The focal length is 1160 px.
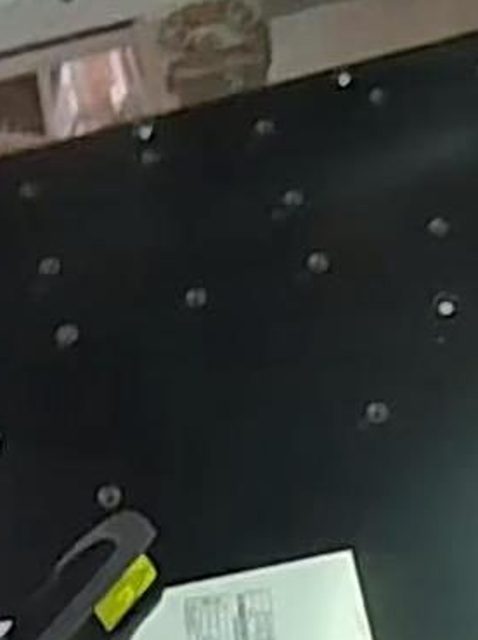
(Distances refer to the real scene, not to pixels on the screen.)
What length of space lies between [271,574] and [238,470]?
78 mm

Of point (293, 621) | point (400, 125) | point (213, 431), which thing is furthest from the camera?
point (400, 125)

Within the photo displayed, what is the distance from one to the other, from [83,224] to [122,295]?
5.3cm

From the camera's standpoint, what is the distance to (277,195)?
26.19 inches

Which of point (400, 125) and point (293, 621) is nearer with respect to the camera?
point (293, 621)

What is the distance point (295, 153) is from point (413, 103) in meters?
0.079

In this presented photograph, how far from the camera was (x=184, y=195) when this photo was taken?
0.670 meters

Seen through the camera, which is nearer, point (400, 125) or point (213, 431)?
point (213, 431)

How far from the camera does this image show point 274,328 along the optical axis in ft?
2.068

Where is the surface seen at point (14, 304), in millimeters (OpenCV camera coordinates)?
(-122, -8, 645)

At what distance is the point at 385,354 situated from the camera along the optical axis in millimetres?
621

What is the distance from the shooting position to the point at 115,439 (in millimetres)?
605

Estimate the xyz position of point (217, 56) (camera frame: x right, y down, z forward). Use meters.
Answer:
(-0.018, -0.227, 1.005)

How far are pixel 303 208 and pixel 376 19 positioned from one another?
0.518 m

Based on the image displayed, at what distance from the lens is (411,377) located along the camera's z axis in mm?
613

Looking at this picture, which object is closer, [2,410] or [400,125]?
[2,410]

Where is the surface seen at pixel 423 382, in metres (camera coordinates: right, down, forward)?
(0.098, 0.033, 0.611)

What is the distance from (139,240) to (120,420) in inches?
4.26

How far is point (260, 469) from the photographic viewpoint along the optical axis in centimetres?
59.8

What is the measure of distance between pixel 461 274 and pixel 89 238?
0.210 m

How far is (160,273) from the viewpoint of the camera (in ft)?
2.124

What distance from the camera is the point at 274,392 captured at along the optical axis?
2.021 feet

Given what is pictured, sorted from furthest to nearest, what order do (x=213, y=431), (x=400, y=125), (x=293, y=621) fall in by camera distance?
1. (x=400, y=125)
2. (x=213, y=431)
3. (x=293, y=621)
